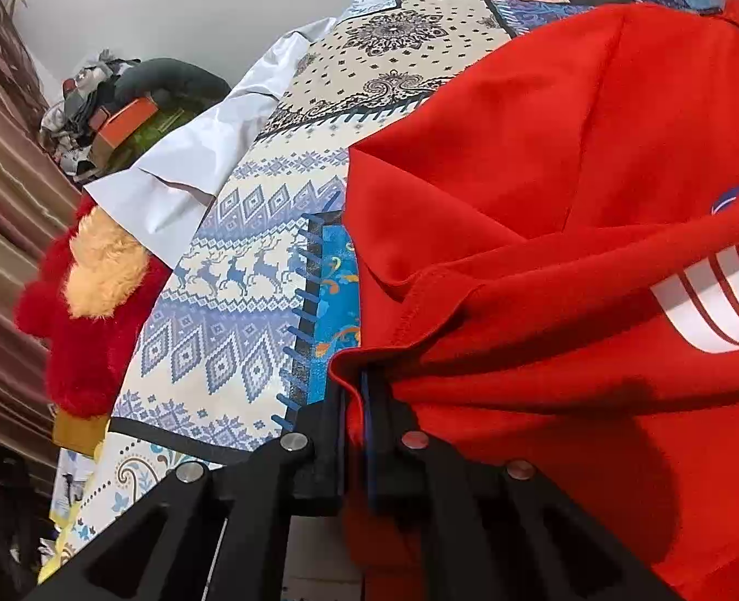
### What depth does the camera see the point at (x=156, y=331) at? A rough figure will do.
14 cm

### Give me the range from the camera to the point at (x=639, y=235). A rough figure will do.
7 cm

### Tell me how far into the scene the point at (x=408, y=155) sits, measured from the camera. A rough figure will do.
14 cm

### Distance between the point at (x=359, y=271) and the point at (x=149, y=276) please
A rough figure will do.
21 cm

### How far off is the point at (x=279, y=374) from whoever took this picture? A rough figure will do.
12 cm

### Find the depth of the point at (x=149, y=276). A rough figure will do.
24 cm

